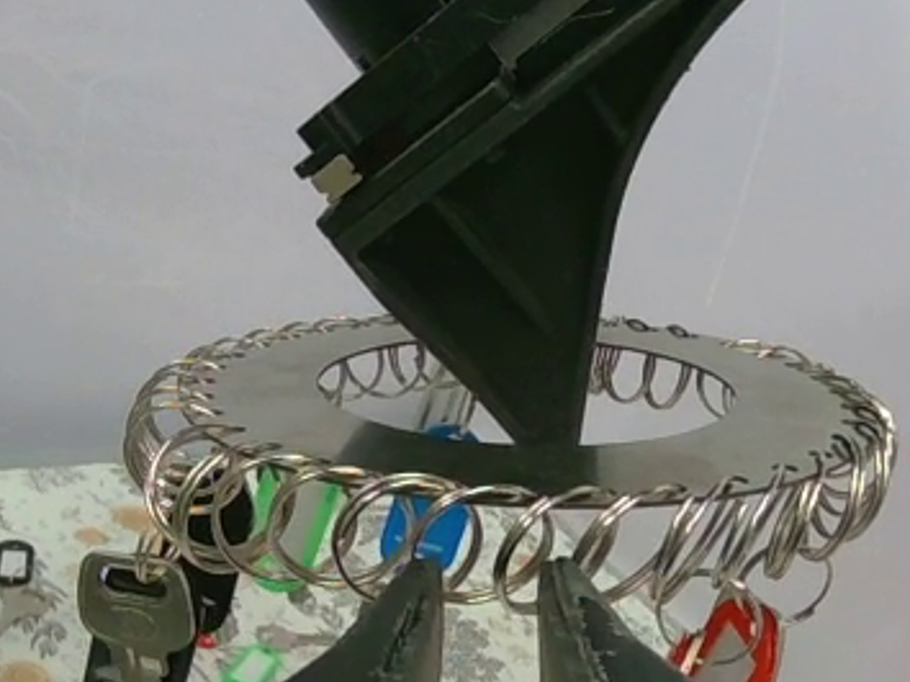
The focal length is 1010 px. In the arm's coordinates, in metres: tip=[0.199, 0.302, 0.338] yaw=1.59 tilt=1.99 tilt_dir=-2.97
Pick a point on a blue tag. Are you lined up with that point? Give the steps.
Blue tag: pixel (446, 534)
Where the gripper would land if it went straight down: (492, 579)
Error right in the picture ≈ -0.008 m
Error up in the picture ≈ 0.005 m
Picture right, in the arm's axes = (cos(yaw), sin(yaw)) = (cos(1.59), sin(1.59)) = (-0.019, 1.000)
Picture up, in the arm's axes = (-sin(yaw), cos(yaw)) = (-1.000, -0.019)
Move = error right × picture right + error up × picture up = -0.008 × (-0.019, 1.000) + 0.005 × (-1.000, -0.019) = (-0.005, -0.008) m
Target = tip + move = (0.199, 0.302) + (-0.005, -0.008) = (0.194, 0.294) m
Length of the move = √((-0.005)² + (-0.008)²) = 0.009 m
Lined up (within 0.02 m)? 0.009 < 0.02, so yes
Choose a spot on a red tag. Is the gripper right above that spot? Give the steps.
Red tag: pixel (731, 660)
Where the gripper would land if it went straight down: (492, 579)
Error right in the picture ≈ 0.046 m
Error up in the picture ≈ 0.013 m (measured parallel to the ground, though from here the point appears below the landing spot)
Picture right, in the arm's axes = (cos(yaw), sin(yaw)) = (cos(1.59), sin(1.59)) = (-0.019, 1.000)
Picture up, in the arm's axes = (-sin(yaw), cos(yaw)) = (-1.000, -0.019)
Move = error right × picture right + error up × picture up = 0.046 × (-0.019, 1.000) + 0.013 × (-1.000, -0.019) = (-0.014, 0.046) m
Target = tip + move = (0.199, 0.302) + (-0.014, 0.046) = (0.185, 0.348) m
Length of the move = √((-0.014)² + 0.046²) = 0.048 m
Lined up (within 0.02 m)? 0.048 ≥ 0.02, so no
